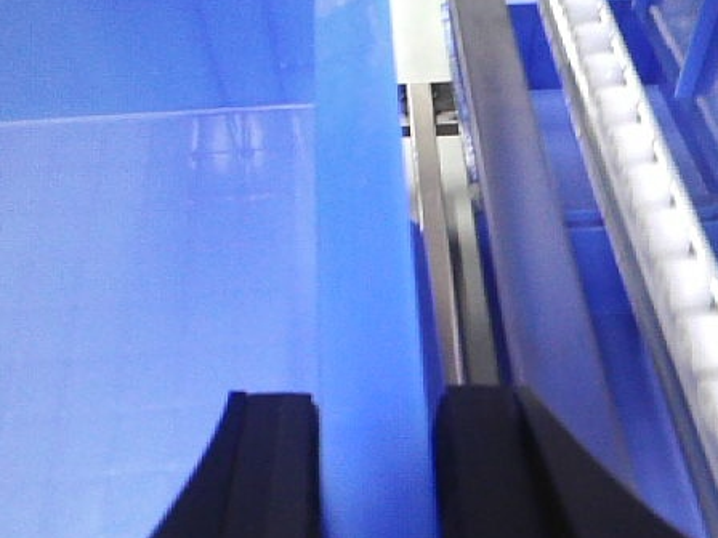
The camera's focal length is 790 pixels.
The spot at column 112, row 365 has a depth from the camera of 28.2 cm.
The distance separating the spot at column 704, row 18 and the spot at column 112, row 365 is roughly 39.5 cm.
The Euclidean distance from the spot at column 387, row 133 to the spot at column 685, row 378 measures 29.2 cm.
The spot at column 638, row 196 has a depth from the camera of 45.7 cm.
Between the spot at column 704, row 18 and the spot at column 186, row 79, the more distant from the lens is the spot at column 704, row 18.
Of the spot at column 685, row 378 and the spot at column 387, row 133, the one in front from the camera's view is the spot at column 387, row 133.
